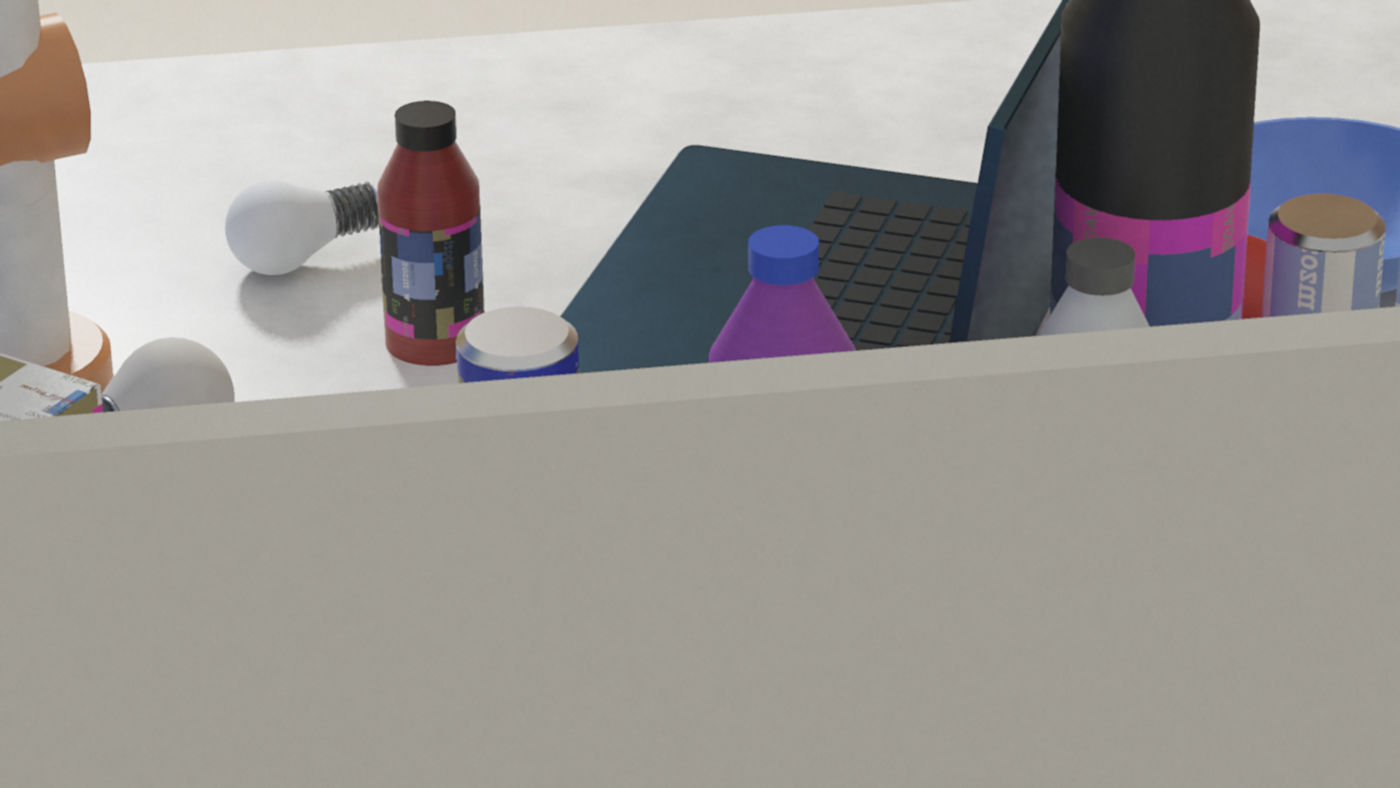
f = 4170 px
<question>Can you tell how far the bottle near (429, 237) is from the camera? Roughly is fine.</question>
<answer>2.0 m</answer>
<question>in the picture how much farther away point (734, 6) is than the bulb near (294, 222)
Roughly is fine.</question>
<answer>1.9 m</answer>
<question>What's the distance to point (897, 273) from the camera position? Roughly is fine.</question>
<answer>2.1 m</answer>
<question>What is the depth value of point (602, 236)? Roughly is fine.</question>
<answer>2.2 m</answer>
<question>Tell me how far it is between point (1393, 127) and the bulb near (294, 222). Roughly is fine.</question>
<answer>0.6 m</answer>
<question>How distant is point (734, 6) from the bottle near (429, 237)? Roughly is fine.</question>
<answer>2.1 m</answer>
<question>What's the z-distance of point (1077, 583) from the camera? Roughly is fine.</question>
<answer>1.2 m</answer>
